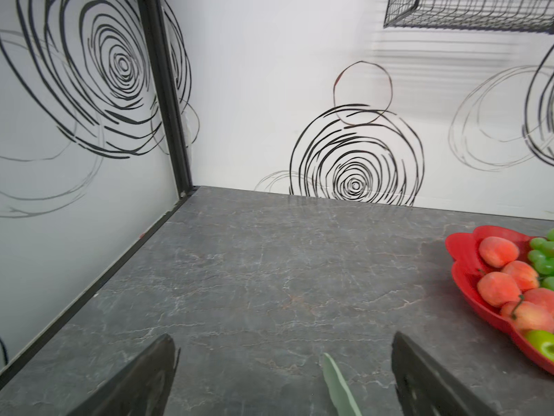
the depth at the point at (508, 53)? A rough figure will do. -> It's 418 millimetres away.
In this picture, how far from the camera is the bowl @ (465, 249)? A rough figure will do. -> It's about 344 millimetres away.
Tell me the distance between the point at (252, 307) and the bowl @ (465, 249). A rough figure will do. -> Estimated: 326 millimetres.
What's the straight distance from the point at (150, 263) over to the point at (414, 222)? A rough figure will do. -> Just about 491 millimetres.
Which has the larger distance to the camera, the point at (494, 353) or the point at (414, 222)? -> The more distant is the point at (414, 222).
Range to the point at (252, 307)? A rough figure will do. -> Close to 299 millimetres.
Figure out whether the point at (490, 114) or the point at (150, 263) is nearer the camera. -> The point at (150, 263).
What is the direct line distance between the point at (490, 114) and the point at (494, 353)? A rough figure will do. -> Approximately 438 millimetres.
